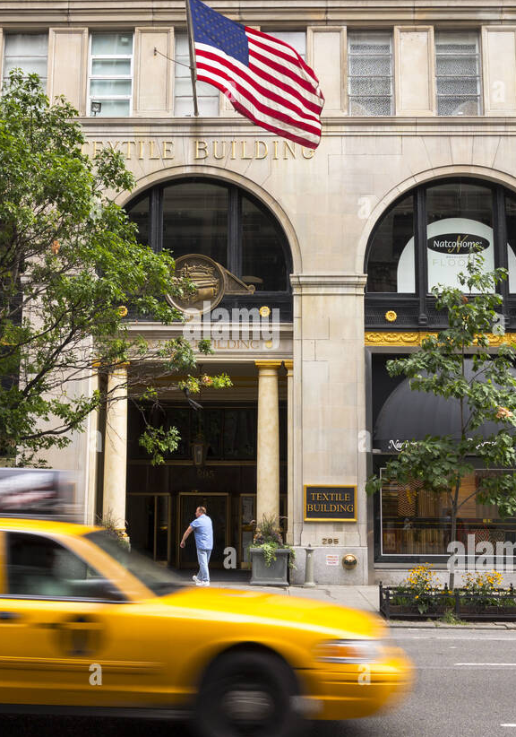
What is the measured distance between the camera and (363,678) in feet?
20.6

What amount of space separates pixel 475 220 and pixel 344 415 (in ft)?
19.8

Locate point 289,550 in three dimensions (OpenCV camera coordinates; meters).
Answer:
(0.69, 3.95, 18.88)

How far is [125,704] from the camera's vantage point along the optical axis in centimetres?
632

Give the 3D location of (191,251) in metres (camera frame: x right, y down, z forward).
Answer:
(-1.68, -2.93, 21.66)

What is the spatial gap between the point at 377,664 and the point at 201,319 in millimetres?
15325

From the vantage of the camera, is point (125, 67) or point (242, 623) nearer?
point (242, 623)

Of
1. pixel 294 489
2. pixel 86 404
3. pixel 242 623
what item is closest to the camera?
pixel 242 623

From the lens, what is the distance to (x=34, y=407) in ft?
47.7

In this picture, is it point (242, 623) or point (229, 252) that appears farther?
point (229, 252)

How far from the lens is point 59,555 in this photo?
655 cm

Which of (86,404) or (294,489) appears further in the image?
(294,489)

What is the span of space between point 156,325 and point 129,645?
15229 mm

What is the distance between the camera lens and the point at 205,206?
21.8 m

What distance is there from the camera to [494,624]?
49.0 feet

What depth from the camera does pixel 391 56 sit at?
22.2 meters

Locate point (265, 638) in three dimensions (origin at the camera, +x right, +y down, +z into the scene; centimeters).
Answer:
(5, 194, 622)

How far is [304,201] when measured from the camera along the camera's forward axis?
21212 millimetres

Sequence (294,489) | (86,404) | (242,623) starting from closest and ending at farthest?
(242,623)
(86,404)
(294,489)

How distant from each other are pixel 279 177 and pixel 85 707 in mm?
16756

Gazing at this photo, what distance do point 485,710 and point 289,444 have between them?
12.6m

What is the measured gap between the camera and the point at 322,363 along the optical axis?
67.3ft

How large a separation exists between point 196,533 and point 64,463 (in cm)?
432
